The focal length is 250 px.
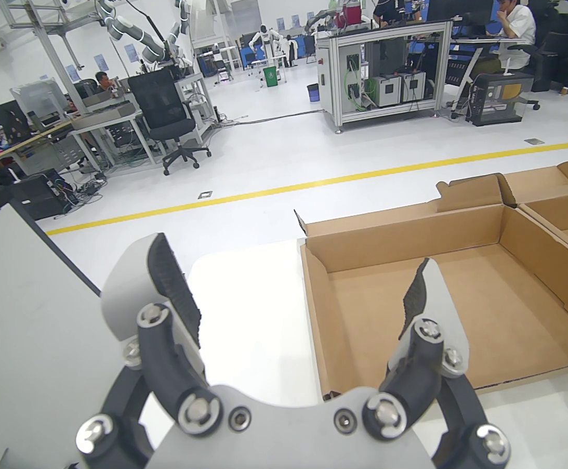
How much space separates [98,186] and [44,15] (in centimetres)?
264.3

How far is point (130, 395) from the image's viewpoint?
73 millimetres

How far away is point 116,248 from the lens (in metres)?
1.94

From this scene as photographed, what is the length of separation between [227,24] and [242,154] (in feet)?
16.39

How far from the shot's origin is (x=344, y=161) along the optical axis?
2354 millimetres

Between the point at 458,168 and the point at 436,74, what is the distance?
1.51 metres

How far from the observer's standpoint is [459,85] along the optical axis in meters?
2.65

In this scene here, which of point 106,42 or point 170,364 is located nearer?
point 170,364

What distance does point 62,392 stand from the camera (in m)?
0.38

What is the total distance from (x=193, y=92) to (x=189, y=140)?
71.8 centimetres

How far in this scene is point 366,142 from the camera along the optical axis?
8.464 feet

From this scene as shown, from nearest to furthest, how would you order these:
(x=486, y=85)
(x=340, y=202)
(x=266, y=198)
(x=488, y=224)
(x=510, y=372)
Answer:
(x=510, y=372), (x=488, y=224), (x=340, y=202), (x=266, y=198), (x=486, y=85)

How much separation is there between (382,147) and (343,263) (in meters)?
2.37

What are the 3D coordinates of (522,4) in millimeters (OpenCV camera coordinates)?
(2415, -2357, 2207)

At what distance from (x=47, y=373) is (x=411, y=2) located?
13.031 ft

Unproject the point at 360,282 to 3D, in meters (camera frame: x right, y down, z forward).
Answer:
(0.117, 0.072, 0.373)

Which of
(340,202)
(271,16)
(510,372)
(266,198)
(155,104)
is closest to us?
(510,372)

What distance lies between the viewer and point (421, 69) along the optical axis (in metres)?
2.89

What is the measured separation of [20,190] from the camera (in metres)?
2.54

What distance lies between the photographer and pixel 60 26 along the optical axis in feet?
11.09

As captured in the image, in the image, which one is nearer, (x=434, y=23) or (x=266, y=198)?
(x=266, y=198)

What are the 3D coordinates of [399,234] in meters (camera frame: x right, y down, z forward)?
(0.180, -0.001, 0.379)

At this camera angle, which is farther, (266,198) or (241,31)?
(241,31)
